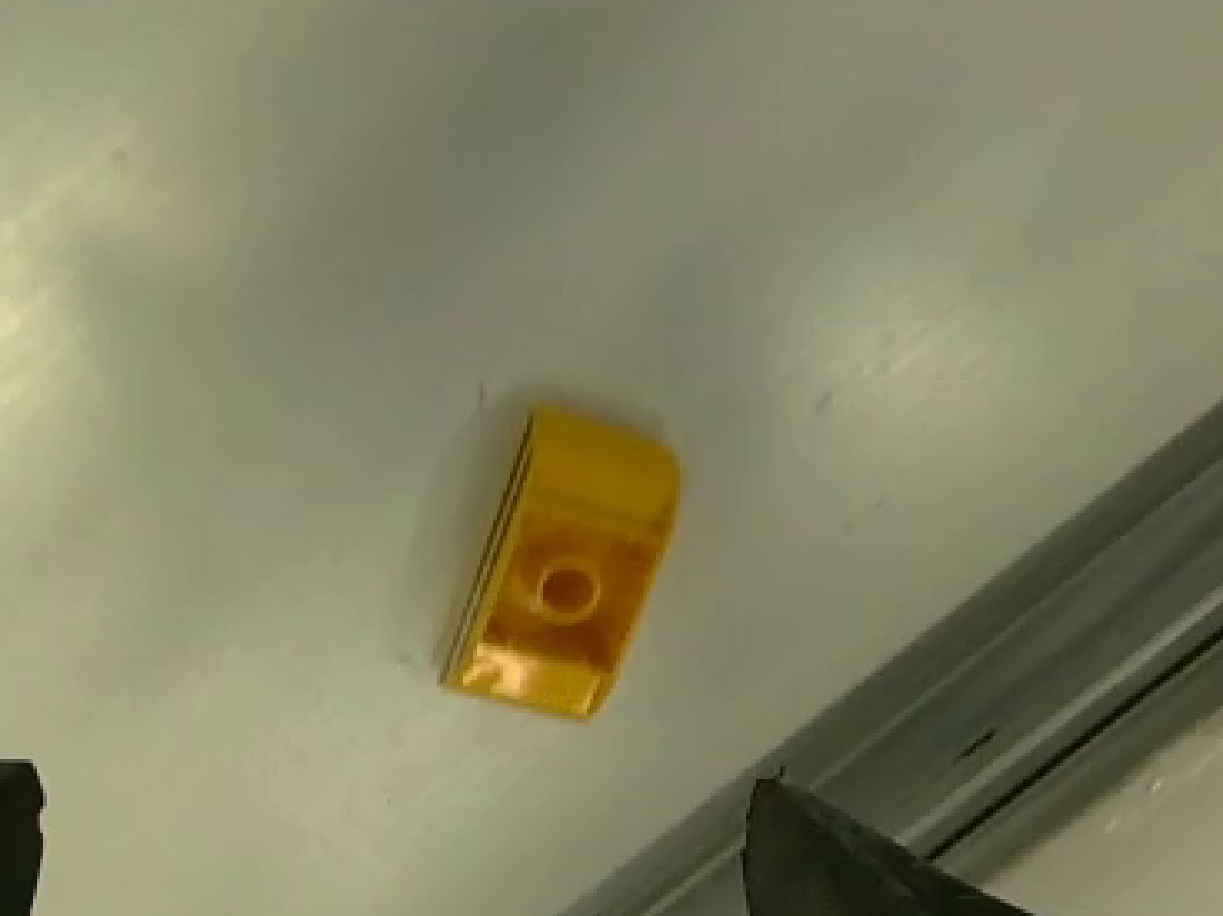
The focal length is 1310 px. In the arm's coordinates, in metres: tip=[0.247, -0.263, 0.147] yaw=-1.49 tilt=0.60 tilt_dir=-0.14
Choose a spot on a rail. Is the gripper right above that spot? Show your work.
Rail: pixel (938, 731)
Going straight down, the gripper lands at: (319, 550)
Error right in the image ~ 0.147 m
Error up in the image ~ -0.049 m
Image right, in the arm's axes = (cos(yaw), sin(yaw)) = (cos(-1.49), sin(-1.49)) = (0.081, -0.997)
Image up, in the arm's axes = (-sin(yaw), cos(yaw)) = (0.997, 0.081)
Move = error right * image right + error up * image up = 0.147 * (0.081, -0.997) + (-0.049) * (0.997, 0.081) = (-0.037, -0.151) m
New position = tip + move = (0.247, -0.263) + (-0.037, -0.151) = (0.210, -0.414) m
Length of the move = sqrt((-0.037)**2 + (-0.151)**2) = 0.155 m
Lined up (within 0.02 m)? 0.155 >= 0.02, so no
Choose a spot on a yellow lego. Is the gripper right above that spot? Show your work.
Yellow lego: pixel (564, 561)
Going straight down, the gripper lands at: (319, 550)
Error right in the image ~ 0.047 m
Error up in the image ~ 0.000 m
Image right, in the arm's axes = (cos(yaw), sin(yaw)) = (cos(-1.49), sin(-1.49)) = (0.081, -0.997)
Image up, in the arm's axes = (-sin(yaw), cos(yaw)) = (0.997, 0.081)
Move = error right * image right + error up * image up = 0.047 * (0.081, -0.997) + 0.000 * (0.997, 0.081) = (0.004, -0.047) m
New position = tip + move = (0.247, -0.263) + (0.004, -0.047) = (0.251, -0.310) m
Length of the move = sqrt(0.004**2 + (-0.047)**2) = 0.047 m
Lined up (within 0.02 m)? 0.047 >= 0.02, so no
